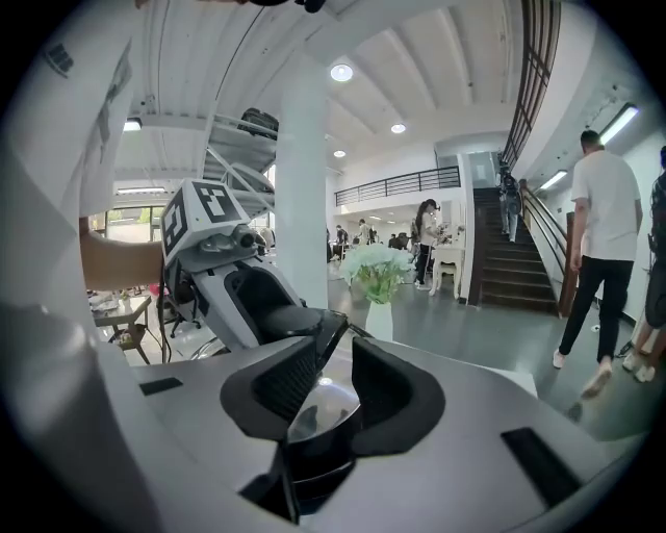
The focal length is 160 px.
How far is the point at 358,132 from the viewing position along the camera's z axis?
553.7 cm

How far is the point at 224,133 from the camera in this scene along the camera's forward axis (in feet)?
2.424

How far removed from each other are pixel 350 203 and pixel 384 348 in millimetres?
7481

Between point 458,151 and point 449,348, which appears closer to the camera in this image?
point 449,348

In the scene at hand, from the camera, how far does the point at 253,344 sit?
107 mm

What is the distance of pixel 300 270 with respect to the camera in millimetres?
899

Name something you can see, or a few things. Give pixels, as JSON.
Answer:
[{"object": "shiny lid", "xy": [325, 413]}]

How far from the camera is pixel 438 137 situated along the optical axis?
14.741 feet

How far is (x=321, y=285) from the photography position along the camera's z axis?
1.001 meters

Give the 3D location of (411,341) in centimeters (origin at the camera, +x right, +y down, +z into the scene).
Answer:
(71.6, 75.9, 130.0)

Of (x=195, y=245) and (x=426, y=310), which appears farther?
(x=426, y=310)

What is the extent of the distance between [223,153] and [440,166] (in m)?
6.817

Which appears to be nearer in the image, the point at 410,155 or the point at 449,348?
the point at 449,348

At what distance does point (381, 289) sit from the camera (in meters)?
0.347

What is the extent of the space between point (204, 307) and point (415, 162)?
286.77 inches

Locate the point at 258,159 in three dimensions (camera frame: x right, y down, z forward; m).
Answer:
(-0.676, -0.896, 1.176)

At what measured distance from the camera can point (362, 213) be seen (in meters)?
6.725

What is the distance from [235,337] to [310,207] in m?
0.889
